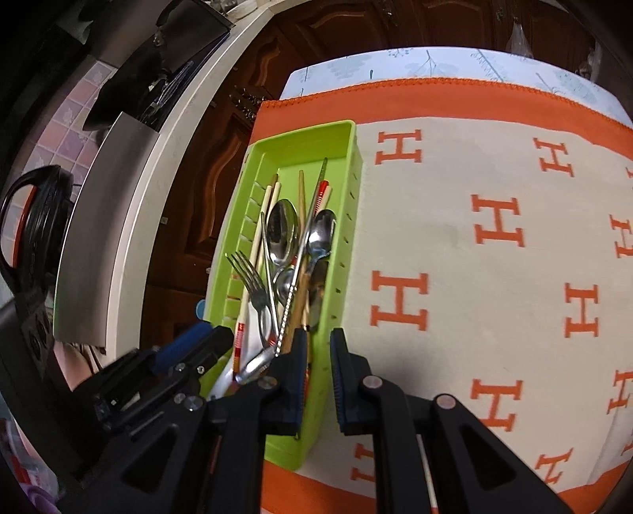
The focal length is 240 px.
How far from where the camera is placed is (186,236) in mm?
342

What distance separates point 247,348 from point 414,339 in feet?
0.481

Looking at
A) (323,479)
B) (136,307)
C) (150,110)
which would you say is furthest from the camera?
(150,110)

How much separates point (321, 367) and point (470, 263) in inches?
5.44

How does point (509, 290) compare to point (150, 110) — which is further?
point (150, 110)

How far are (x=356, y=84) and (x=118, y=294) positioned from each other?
0.425 meters

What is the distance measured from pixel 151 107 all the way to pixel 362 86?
40.4 cm

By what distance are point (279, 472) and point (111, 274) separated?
340mm

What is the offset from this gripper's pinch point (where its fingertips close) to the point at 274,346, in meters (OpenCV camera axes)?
(-0.037, 0.026, 0.065)

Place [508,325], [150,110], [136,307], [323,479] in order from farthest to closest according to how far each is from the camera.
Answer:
[150,110] > [136,307] > [323,479] > [508,325]

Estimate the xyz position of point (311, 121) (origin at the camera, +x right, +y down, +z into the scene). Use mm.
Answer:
(-8, -192, 264)

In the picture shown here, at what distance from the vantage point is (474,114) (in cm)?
17.7

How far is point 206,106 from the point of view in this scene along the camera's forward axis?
310 mm

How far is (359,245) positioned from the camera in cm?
20.7

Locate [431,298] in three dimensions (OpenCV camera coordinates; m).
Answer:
(0.088, 0.020, 0.172)

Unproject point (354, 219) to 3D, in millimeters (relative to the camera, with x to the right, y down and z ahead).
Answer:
(32, -47, 207)

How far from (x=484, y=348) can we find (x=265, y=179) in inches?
10.53

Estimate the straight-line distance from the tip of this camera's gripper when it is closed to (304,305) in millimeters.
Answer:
67

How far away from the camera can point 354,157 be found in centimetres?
18.8

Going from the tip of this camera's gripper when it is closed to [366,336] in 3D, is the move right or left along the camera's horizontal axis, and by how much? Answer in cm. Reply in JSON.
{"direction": "right", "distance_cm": 3.8}

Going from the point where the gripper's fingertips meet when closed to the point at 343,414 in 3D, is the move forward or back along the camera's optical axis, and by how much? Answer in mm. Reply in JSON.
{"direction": "back", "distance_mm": 59}

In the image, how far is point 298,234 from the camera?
217 millimetres

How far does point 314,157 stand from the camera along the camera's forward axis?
0.240 metres

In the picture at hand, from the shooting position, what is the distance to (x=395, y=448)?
4.9 cm

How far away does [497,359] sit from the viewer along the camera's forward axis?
13.7 centimetres

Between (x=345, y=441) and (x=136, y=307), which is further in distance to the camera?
(x=136, y=307)

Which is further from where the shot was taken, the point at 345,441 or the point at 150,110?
the point at 150,110
